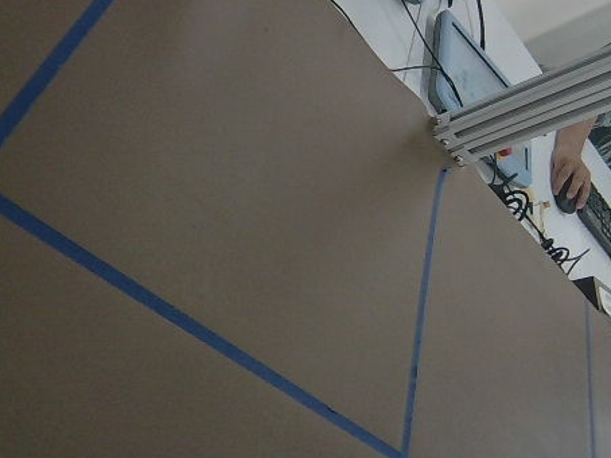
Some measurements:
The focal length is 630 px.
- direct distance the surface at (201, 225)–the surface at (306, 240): 108 mm
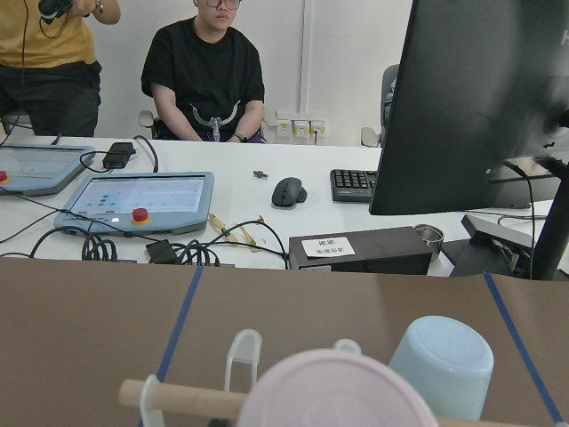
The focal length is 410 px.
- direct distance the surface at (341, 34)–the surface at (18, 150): 1696 mm
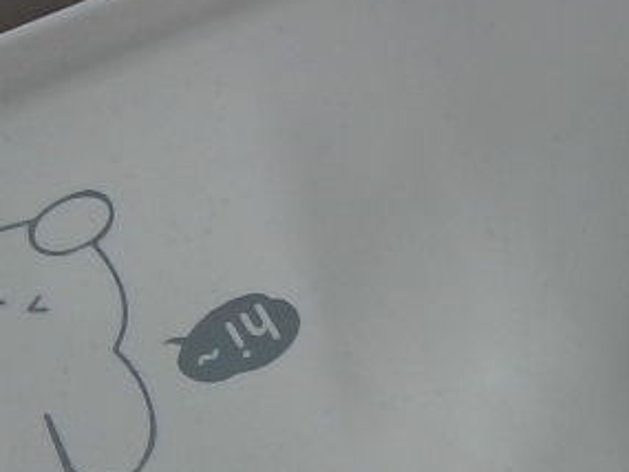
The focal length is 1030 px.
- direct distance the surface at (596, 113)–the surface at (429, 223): 48 mm
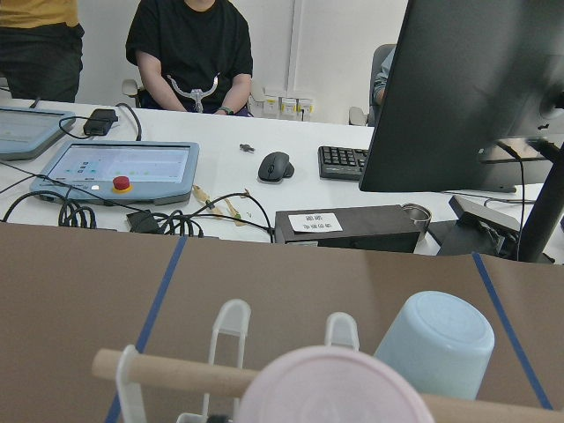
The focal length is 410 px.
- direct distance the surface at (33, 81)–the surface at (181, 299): 1273 mm
